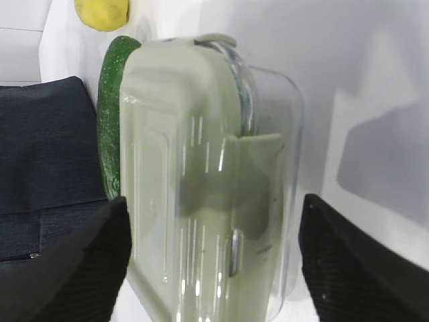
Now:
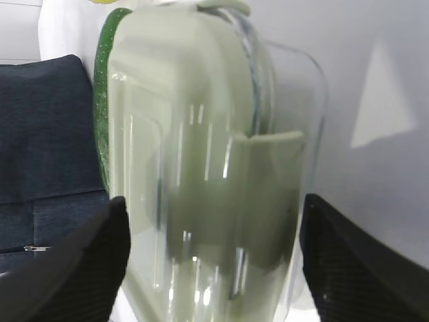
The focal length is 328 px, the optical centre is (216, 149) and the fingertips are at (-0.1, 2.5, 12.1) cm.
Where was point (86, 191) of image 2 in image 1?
[90, 201]
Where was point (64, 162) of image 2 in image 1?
[68, 175]
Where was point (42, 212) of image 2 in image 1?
[48, 221]
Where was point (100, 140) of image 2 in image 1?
[103, 152]
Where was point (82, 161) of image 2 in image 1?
[86, 173]
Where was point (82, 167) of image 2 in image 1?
[86, 179]
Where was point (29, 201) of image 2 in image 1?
[36, 211]
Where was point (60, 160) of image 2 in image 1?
[65, 173]
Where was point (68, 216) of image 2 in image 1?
[72, 224]
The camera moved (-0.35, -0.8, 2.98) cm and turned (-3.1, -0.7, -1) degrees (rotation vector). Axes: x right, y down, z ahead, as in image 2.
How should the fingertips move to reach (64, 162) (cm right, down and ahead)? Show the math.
In image 1: (68, 175)
Lens distortion: small
Corrected for the turn = (68, 175) rotated by (3.1, 0.7, 1) degrees = (73, 155)
Shift in x = 73 − 64 = 9 px, too small to triangulate
Depth by eye ≈ 33.8 cm
Right of the camera ≈ -15.5 cm
Down from the camera ≈ 1.4 cm
Offset = (right, down, depth) − fingertips = (-15.5, 1.4, 33.8) − (-0.1, 2.5, 12.1) = (-15.4, -1.1, 21.7) cm
Would the fingertips close on that exact spot? no
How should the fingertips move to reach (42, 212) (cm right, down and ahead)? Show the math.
In image 1: (48, 221)
Lens distortion: small
Corrected for the turn = (48, 221) rotated by (3.1, 0.7, 1) degrees = (54, 199)
Shift in y = 199 − 212 = -13 px
Pixels from centre = 199 − 149 = 50 px
Depth = (focal length × move down − pixels from centre × move ahead) / shift = (328 × (-0.8) − 50 × 2.98) / (-13) = (-262.4 − 149) / (-13) = -411.4 / (-13) = 31.6 cm
Right of the camera ≈ -16.5 cm
Down from the camera ≈ 6.0 cm
Offset = (right, down, depth) − fingertips = (-16.5, 6.0, 31.6) − (-0.1, 2.5, 12.1) = (-16.4, 3.5, 19.5) cm
Would the fingertips close on that exact spot? no
